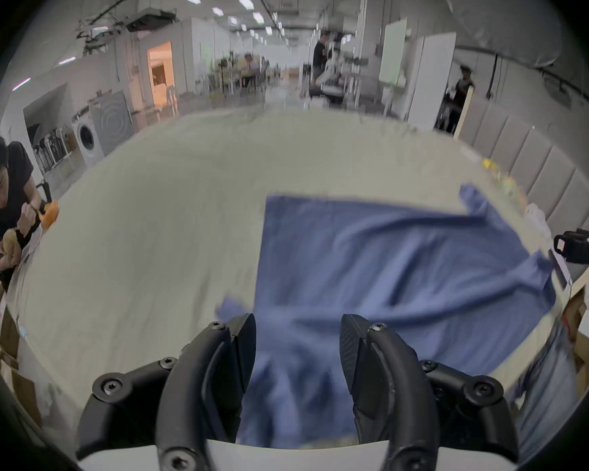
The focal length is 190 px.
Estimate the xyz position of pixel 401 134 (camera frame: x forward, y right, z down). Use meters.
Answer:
(0.655, 0.446, -0.424)

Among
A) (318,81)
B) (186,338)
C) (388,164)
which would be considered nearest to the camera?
(186,338)

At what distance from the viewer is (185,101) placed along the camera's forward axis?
4.172 m

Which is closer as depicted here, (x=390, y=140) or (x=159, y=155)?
(x=159, y=155)

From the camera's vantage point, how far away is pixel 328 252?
241 mm

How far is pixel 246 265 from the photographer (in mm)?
222

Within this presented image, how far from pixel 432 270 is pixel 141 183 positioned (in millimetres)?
581

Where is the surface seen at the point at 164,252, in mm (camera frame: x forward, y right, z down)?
(225, -177, 23)

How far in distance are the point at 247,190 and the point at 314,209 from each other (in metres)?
0.120

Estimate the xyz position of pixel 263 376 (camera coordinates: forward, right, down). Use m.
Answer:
(0.143, -0.028, 0.127)

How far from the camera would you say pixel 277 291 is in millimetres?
202

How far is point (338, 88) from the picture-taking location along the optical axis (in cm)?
305.9

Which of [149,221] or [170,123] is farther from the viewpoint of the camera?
[170,123]

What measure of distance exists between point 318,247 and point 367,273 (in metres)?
0.070

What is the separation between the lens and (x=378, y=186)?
352mm

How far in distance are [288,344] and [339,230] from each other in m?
0.165

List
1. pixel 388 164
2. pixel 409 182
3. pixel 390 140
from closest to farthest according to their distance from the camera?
pixel 409 182
pixel 388 164
pixel 390 140

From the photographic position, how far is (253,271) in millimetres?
217

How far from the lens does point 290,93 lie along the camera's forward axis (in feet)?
13.551

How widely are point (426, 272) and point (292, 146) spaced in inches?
16.10

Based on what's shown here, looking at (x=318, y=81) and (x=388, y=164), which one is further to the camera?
(x=318, y=81)

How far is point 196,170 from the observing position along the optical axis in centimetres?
36.8

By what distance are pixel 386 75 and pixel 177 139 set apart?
14.069 feet
